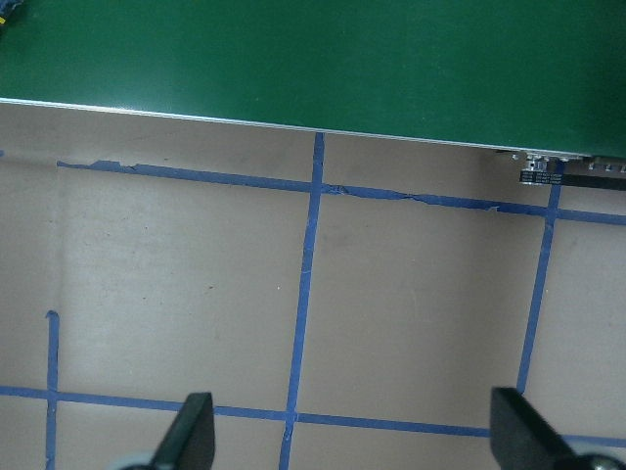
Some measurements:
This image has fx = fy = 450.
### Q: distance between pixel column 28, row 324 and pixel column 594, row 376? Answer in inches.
23.1 inches

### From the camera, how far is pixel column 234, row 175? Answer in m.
0.443 metres

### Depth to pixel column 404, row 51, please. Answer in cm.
36.5 centimetres

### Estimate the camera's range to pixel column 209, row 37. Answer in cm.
36.0 centimetres

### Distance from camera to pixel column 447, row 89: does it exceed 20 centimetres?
yep

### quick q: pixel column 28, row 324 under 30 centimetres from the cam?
nope

